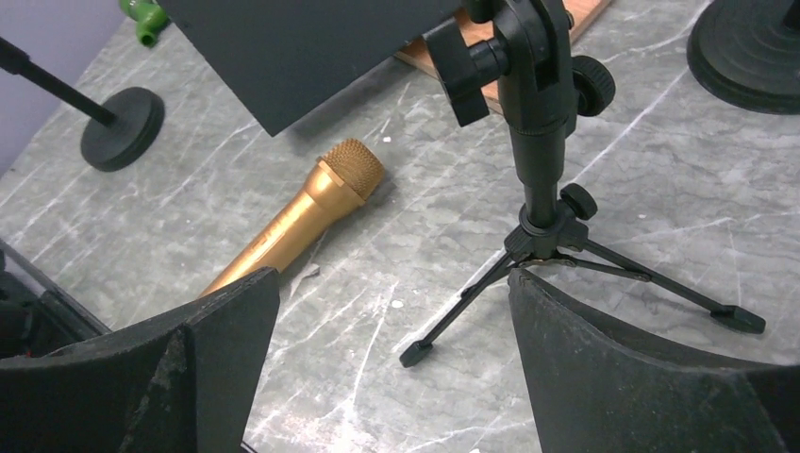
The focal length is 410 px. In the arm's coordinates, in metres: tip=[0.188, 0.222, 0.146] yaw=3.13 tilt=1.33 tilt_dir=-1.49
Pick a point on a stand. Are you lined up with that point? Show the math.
Stand: pixel (557, 87)
Going straight down, the gripper lands at: (470, 338)
Error right in the image: about 0.064 m
Error up in the image: about 0.044 m
Image right, in the arm's axes = (cos(yaw), sin(yaw)) = (cos(3.13), sin(3.13)) = (-1.000, 0.012)
Image up, in the arm's axes = (-sin(yaw), cos(yaw)) = (-0.012, -1.000)
Move = error right * image right + error up * image up = 0.064 * (-1.000, 0.012) + 0.044 * (-0.012, -1.000) = (-0.065, -0.043) m
New position = tip + move = (0.188, 0.222) + (-0.065, -0.043) = (0.123, 0.179) m
Length of the move = sqrt((-0.065)^2 + (-0.043)^2) = 0.078 m
Lined up (within 0.02 m)? 0.078 >= 0.02, so no
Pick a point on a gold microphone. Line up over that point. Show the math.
Gold microphone: pixel (342, 179)
Going straight down, the gripper lands at: (470, 338)
Error right in the image: about -0.076 m
Error up in the image: about 0.108 m
Image right, in the arm's axes = (cos(yaw), sin(yaw)) = (cos(3.13), sin(3.13)) = (-1.000, 0.012)
Image up, in the arm's axes = (-sin(yaw), cos(yaw)) = (-0.012, -1.000)
Move = error right * image right + error up * image up = -0.076 * (-1.000, 0.012) + 0.108 * (-0.012, -1.000) = (0.075, -0.109) m
New position = tip + move = (0.188, 0.222) + (0.075, -0.109) = (0.263, 0.113) m
Length of the move = sqrt(0.075^2 + (-0.109)^2) = 0.132 m
Lined up already (within 0.02 m)? 0.132 >= 0.02, so no
